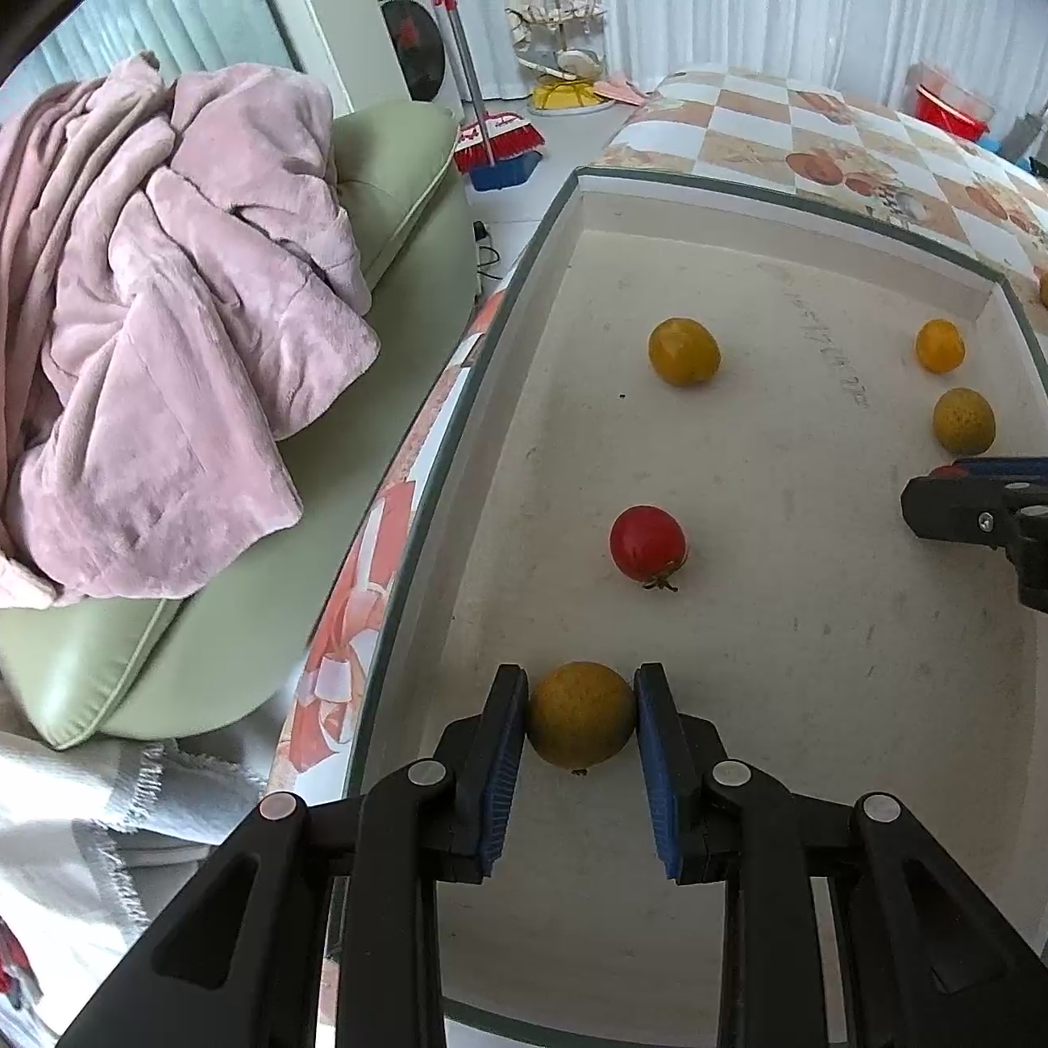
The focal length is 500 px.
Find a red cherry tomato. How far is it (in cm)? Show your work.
Pixel: (646, 543)
Edge pixels: (610, 531), (684, 560)
Apparent span = √((684 - 610)² + (560 - 531)²) = 79 px
Actual span ≈ 2.1 cm
Distance from the camera = focal length × actual span / apparent span = 500 × 2.1 / 79 = 13.3 cm
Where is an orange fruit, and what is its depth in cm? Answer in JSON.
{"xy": [681, 347], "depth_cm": 14.6}
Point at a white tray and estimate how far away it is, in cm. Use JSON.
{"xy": [851, 656], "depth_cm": 12.7}
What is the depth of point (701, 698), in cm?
12.7
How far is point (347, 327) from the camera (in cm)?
36.1
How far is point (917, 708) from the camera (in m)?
0.119
